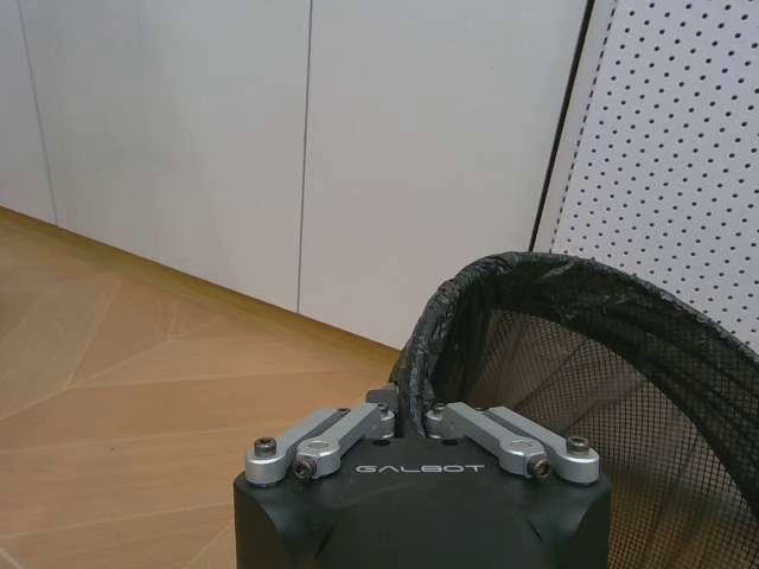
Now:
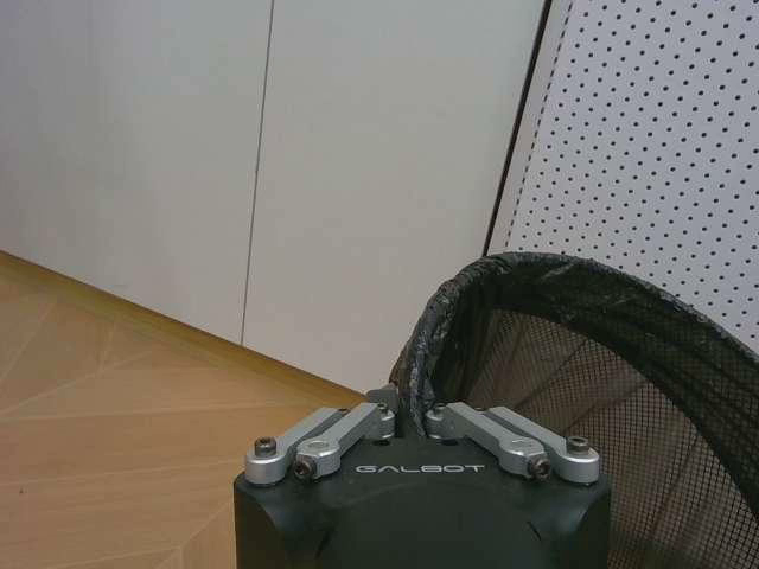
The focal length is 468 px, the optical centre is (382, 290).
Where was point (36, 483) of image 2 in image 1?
[120, 442]
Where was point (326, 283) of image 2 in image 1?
[378, 249]
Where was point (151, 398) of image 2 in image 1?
[215, 366]
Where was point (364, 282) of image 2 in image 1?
[416, 246]
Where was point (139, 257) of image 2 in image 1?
[196, 232]
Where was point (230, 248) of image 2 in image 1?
[282, 218]
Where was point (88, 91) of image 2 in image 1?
[139, 72]
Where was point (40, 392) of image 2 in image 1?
[117, 361]
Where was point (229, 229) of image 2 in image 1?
[280, 199]
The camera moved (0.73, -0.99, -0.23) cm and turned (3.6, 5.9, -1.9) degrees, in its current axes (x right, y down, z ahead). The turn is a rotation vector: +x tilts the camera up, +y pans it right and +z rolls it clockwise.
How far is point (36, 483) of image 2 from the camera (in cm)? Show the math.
In image 1: (120, 442)
Lens distortion: small
Without the rotation = (120, 442) rotated by (-3.6, -5.9, 1.9) degrees = (39, 477)
Parallax in y = 477 - 483 = -6 px, too small to triangulate
Depth by eye ≈ 59.4 cm
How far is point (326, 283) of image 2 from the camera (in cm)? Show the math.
In image 1: (378, 249)
Lens distortion: small
Without the rotation = (378, 249) rotated by (-3.6, -5.9, 1.9) degrees = (331, 277)
Parallax in y = 277 - 283 = -6 px, too small to triangulate
Depth by eye ≈ 76.9 cm
